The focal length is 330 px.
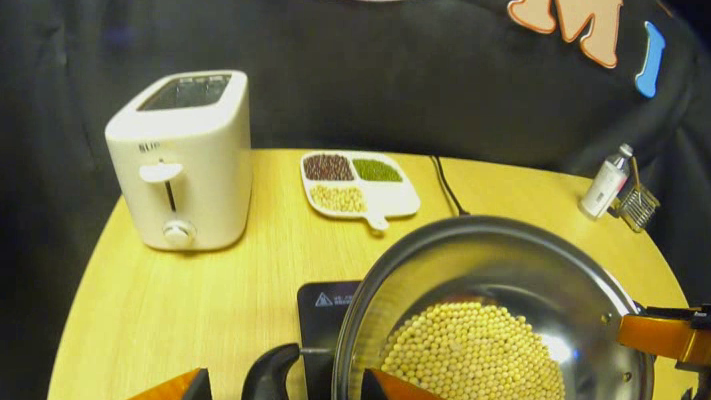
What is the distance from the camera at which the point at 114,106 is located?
1.200 ft

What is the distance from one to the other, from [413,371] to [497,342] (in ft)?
0.260

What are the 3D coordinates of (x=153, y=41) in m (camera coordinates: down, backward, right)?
(-0.278, -0.342, -0.267)

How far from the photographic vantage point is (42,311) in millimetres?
325

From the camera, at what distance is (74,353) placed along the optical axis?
0.505ft

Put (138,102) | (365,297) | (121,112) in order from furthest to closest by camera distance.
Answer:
1. (138,102)
2. (121,112)
3. (365,297)

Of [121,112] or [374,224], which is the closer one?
[121,112]

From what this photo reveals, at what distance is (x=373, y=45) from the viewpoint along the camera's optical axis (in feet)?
1.384

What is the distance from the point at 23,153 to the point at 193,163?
0.340 metres

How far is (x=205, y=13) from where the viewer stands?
34.1 cm

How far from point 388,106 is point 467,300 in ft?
1.219

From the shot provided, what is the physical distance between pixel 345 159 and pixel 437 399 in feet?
1.366

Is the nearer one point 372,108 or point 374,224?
point 374,224

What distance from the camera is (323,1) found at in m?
0.363

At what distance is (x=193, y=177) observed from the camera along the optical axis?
228 millimetres

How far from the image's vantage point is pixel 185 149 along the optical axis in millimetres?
212

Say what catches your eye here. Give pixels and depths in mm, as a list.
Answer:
- wooden table [168, 316]: 219 mm
- bean tray [358, 184]: 435 mm
- toaster [183, 161]: 217 mm
- black cooktop [320, 306]: 224 mm
- pot [498, 356]: 204 mm

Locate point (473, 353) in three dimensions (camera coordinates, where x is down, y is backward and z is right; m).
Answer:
(0.124, -0.204, 0.096)
